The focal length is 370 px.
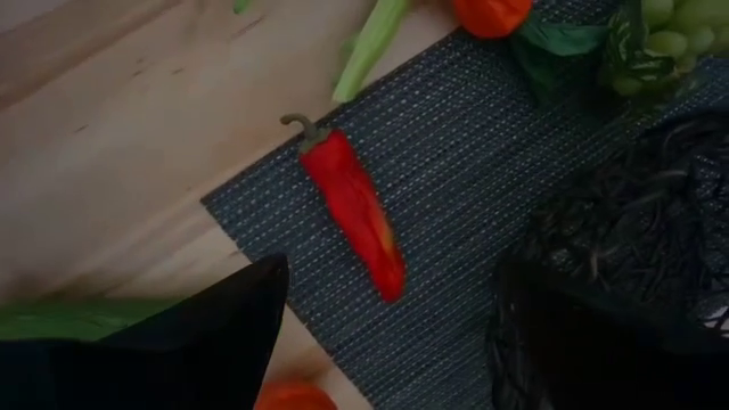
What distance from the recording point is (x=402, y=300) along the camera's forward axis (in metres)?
0.277

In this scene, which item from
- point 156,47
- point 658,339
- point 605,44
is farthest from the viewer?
point 605,44

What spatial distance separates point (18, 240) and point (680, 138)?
36.0cm

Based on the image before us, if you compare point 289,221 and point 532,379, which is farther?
point 289,221

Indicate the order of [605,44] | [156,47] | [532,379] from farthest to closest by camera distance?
1. [605,44]
2. [156,47]
3. [532,379]

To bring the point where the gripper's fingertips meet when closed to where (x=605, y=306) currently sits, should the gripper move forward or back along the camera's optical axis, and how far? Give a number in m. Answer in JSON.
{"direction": "back", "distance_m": 0.037}

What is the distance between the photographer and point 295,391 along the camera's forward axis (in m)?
0.249

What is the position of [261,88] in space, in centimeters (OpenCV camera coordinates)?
(-6.3, -7.1, 21.8)

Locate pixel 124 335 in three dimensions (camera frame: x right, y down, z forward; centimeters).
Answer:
(-4.0, 2.1, 6.1)

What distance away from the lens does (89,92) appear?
0.200 meters

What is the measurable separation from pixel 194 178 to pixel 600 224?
0.221 m

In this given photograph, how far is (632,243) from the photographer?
0.303m

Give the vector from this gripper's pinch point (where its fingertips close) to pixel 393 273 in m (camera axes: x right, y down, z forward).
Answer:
(0.007, 0.024, 0.131)

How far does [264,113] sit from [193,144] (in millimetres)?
46

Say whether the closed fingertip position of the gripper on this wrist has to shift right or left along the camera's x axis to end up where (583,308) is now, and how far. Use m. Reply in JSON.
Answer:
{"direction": "right", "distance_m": 0.034}

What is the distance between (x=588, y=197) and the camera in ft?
0.615

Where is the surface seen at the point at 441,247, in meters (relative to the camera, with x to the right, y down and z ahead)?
(0.055, 0.029, 0.272)

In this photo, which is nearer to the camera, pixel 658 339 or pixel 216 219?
pixel 658 339

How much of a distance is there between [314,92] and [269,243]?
0.101m

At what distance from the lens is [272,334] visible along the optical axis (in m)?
0.094

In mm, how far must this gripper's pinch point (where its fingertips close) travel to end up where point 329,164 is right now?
112

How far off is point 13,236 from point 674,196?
46.4cm

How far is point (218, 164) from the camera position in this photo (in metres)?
0.224

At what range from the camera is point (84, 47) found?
194 mm

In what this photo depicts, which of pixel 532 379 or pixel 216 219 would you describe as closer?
pixel 532 379

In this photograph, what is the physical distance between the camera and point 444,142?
25.2 cm

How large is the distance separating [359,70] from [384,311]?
6.70 inches
